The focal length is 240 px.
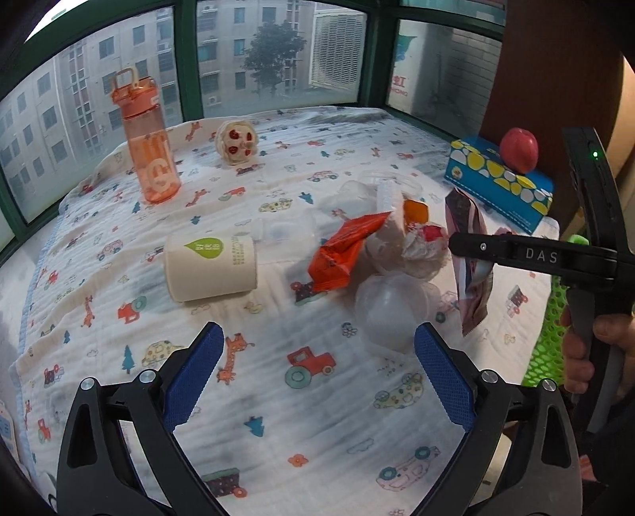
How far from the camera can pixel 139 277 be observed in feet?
0.80

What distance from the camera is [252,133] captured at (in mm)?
411

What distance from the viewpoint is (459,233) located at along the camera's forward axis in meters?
0.17

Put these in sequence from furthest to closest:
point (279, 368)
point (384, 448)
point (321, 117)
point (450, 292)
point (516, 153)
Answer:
1. point (321, 117)
2. point (516, 153)
3. point (450, 292)
4. point (279, 368)
5. point (384, 448)

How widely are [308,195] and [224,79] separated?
442mm

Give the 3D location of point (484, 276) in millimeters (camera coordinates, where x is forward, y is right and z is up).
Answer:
(156, 126, -15)

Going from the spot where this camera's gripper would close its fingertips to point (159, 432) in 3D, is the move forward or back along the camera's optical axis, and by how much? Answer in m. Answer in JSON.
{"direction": "back", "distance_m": 0.089}

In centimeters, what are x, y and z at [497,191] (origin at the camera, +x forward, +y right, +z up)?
(35.2, 32.6, 11.9)

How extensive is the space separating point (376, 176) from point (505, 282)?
0.28 metres

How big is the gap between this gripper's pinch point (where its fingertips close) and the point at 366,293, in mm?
81

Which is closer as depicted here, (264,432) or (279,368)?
(264,432)

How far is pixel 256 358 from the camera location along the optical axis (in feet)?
0.65

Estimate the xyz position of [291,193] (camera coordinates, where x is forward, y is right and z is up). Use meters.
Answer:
(0.367, -0.043, 0.097)

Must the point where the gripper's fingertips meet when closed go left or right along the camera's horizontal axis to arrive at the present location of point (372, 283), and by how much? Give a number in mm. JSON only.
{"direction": "right", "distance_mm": 45}

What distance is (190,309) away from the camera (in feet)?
0.74

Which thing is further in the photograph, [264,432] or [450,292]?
[450,292]

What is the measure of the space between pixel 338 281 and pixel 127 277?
10.42 inches

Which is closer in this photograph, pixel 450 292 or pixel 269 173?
pixel 450 292

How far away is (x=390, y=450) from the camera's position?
14.3 centimetres

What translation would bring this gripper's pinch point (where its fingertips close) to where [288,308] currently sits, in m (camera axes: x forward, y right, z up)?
(0.104, -0.030, -0.016)

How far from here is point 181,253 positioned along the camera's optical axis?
186 millimetres

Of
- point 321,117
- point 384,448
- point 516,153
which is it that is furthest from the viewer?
point 321,117

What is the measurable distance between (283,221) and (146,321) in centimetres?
21.3

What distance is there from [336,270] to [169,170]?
32.5 cm

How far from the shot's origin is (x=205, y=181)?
0.39 meters

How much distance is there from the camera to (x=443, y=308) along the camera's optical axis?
0.780 feet

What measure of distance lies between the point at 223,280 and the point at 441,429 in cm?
23.4
